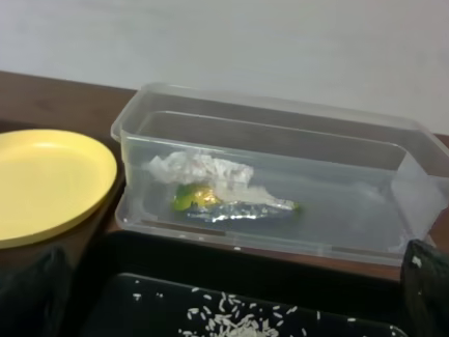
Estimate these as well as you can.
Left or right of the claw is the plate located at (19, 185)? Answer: left
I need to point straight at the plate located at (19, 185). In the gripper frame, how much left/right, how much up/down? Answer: 223 mm left and 110 mm down
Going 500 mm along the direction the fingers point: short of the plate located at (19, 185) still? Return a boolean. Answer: false
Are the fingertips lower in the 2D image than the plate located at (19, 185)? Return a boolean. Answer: true
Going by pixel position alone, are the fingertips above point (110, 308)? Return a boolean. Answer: true
